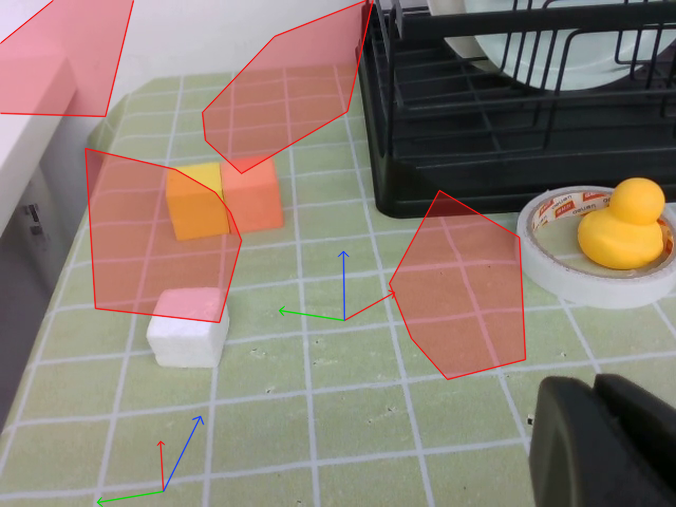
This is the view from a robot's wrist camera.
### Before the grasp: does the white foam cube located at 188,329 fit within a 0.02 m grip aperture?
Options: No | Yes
No

